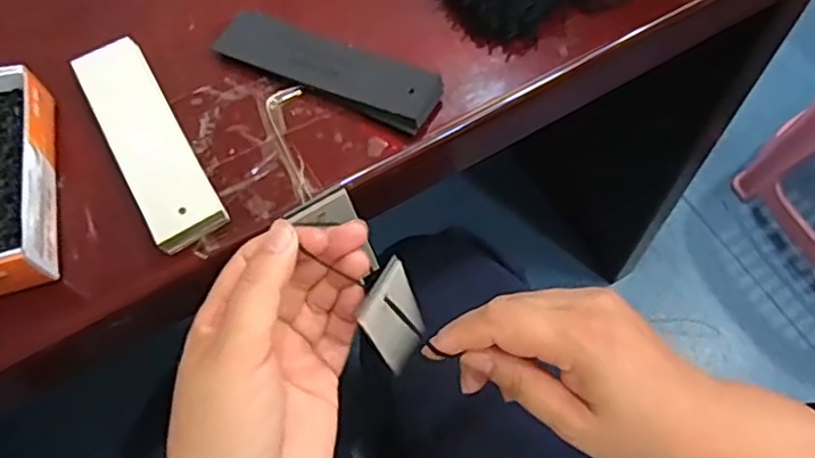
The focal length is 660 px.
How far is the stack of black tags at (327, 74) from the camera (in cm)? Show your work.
Edge pixels: (220, 34), (437, 110)
Physical span ≈ 12.7 cm
Span in pixels = √((437 − 220)² + (110 − 34)²) = 230 px
Distance from the camera = focal length × physical span ÷ span in pixels = 660 × 12.7 ÷ 230 = 36.4 cm
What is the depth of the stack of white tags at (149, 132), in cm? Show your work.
Edge pixels: (100, 47), (197, 241)
Physical span ≈ 11.2 cm
Span in pixels = √((197 − 100)² + (241 − 47)²) = 217 px
Distance from the camera = focal length × physical span ÷ span in pixels = 660 × 11.2 ÷ 217 = 34.1 cm
